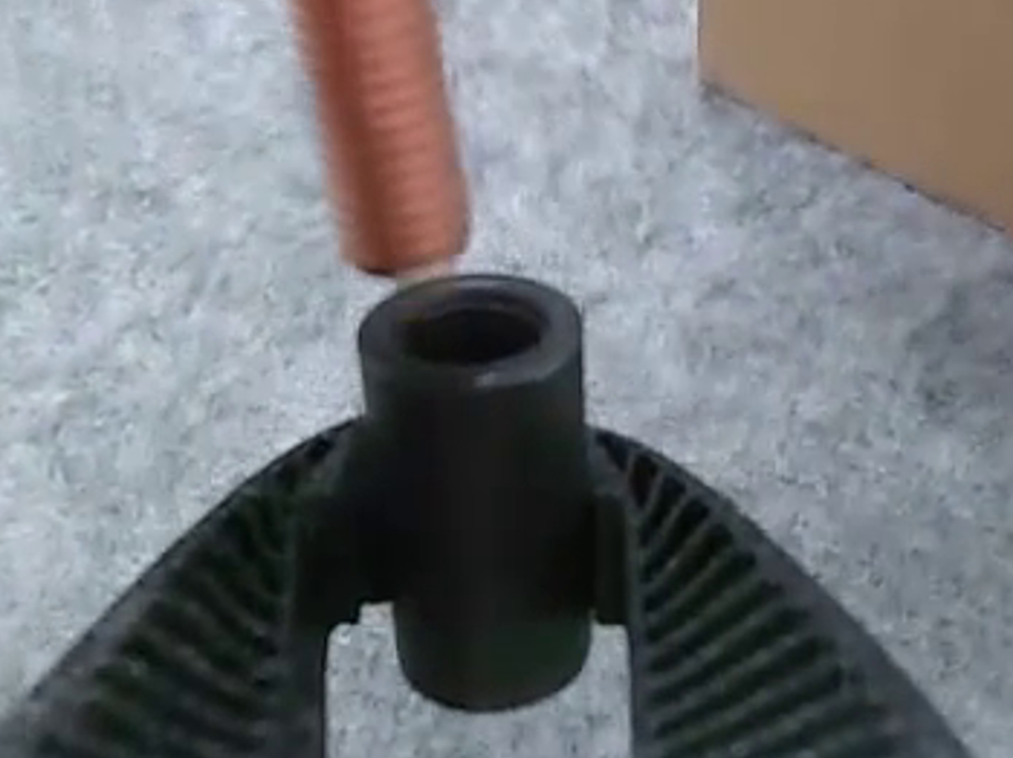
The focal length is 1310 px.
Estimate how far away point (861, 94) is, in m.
0.218
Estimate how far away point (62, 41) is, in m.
0.258
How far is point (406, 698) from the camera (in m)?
0.191
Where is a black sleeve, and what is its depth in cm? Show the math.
Pixel: (479, 501)
Edges: (463, 276), (463, 710)
Size in pixels = 710 - 276 = 434 px
Actual size ≈ 4.1 cm
Depth = focal length · actual size / size in pixels = 1310 · 4.1 / 434 = 12.4 cm
